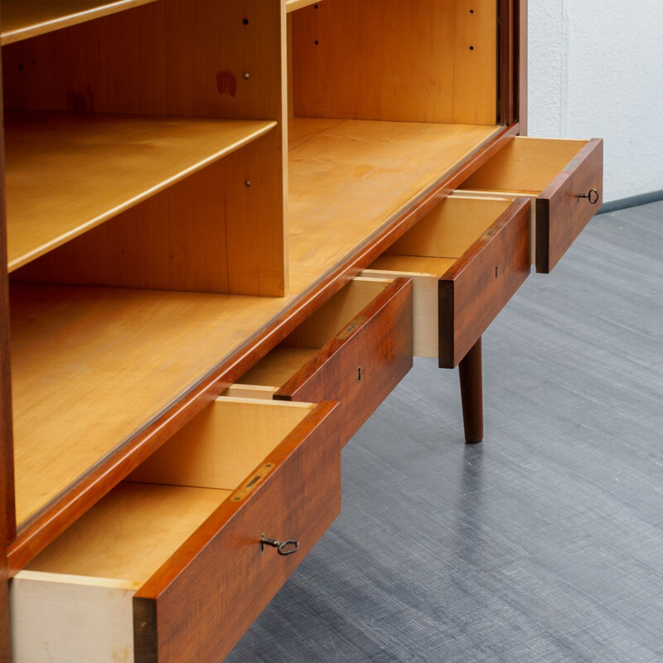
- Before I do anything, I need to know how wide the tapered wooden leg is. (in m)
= 0.04
